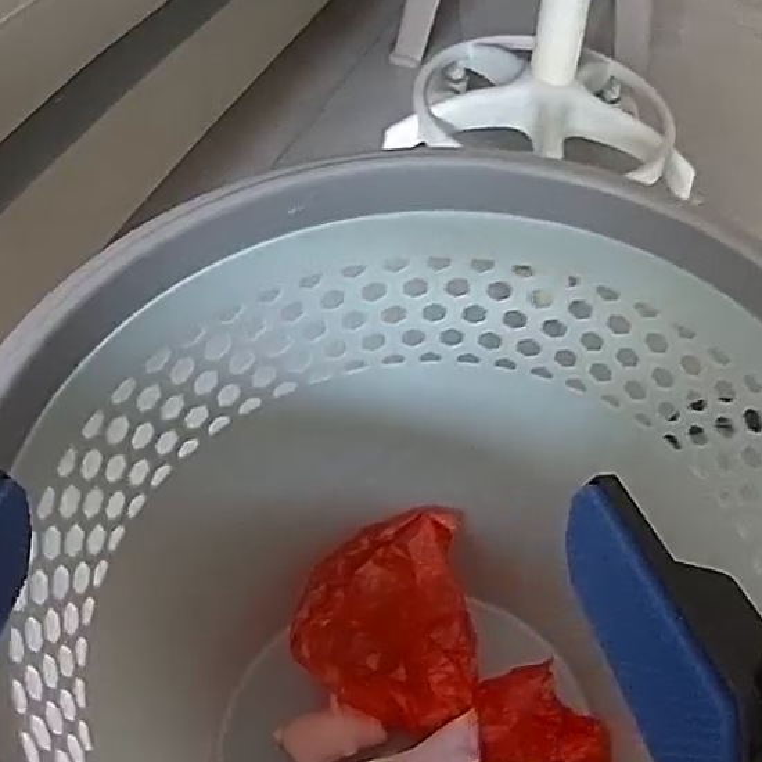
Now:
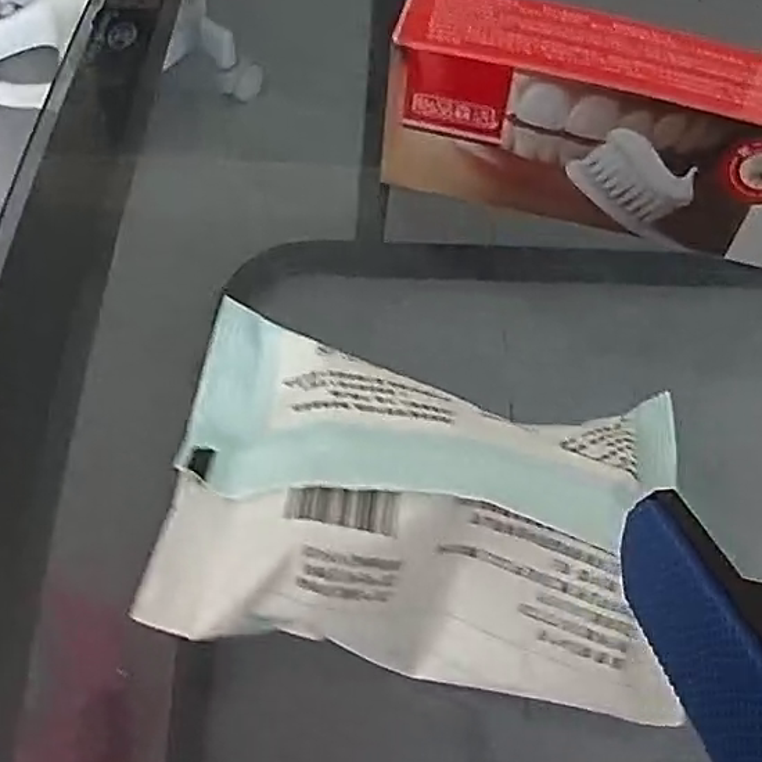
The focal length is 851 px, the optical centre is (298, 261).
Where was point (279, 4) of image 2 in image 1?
out of view
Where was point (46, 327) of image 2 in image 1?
out of view
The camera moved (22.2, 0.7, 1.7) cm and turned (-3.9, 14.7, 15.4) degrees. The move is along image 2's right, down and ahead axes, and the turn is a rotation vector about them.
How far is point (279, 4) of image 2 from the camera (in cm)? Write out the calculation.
Match in image 1: out of view, so can't triangulate
Depth: about 33.4 cm
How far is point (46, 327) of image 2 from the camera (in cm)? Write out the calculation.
Match in image 1: out of view, so can't triangulate
Depth: about 22.2 cm
